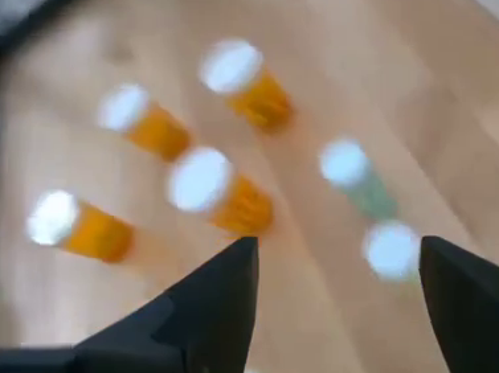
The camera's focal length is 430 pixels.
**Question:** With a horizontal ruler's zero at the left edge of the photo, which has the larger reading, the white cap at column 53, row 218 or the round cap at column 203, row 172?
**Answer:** the round cap

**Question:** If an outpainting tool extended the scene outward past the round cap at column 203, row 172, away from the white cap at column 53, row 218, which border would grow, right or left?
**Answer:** right

